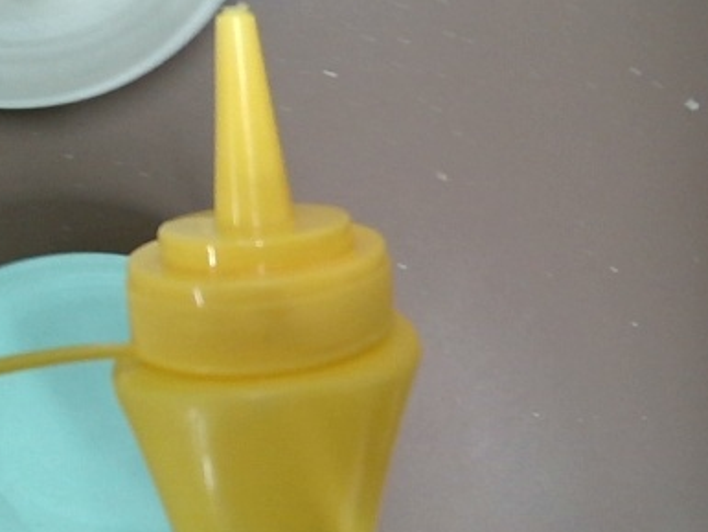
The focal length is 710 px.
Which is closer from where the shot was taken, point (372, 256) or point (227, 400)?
point (227, 400)

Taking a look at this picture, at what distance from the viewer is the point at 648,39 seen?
331 mm

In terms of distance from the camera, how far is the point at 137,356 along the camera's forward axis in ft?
0.405

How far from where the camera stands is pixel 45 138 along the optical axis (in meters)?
0.297

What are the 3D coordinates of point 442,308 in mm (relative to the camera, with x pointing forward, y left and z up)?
(359, -45, -22)

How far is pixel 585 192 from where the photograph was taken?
351mm

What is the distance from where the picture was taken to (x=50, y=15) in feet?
0.916

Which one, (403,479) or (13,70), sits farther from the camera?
(403,479)

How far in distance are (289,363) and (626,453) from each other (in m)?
0.350

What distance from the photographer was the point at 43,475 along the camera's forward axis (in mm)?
342

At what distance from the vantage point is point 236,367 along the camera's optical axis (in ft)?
0.391

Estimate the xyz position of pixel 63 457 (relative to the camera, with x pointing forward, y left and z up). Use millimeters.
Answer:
(341, 142, -93)

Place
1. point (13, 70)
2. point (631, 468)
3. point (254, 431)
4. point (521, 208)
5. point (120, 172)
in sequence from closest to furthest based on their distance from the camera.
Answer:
point (254, 431) → point (13, 70) → point (120, 172) → point (521, 208) → point (631, 468)

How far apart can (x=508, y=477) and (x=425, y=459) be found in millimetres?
54

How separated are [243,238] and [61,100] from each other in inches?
6.34

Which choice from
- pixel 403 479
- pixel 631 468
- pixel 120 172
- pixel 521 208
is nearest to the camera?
pixel 120 172

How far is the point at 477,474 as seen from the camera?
39.8 centimetres

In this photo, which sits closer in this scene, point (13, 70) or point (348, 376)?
point (348, 376)

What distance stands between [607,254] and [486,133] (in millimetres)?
95

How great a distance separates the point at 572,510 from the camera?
422mm

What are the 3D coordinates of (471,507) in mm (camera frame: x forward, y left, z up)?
(406, -69, -141)

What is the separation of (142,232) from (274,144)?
9.6 cm

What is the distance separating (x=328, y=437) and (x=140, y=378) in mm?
33
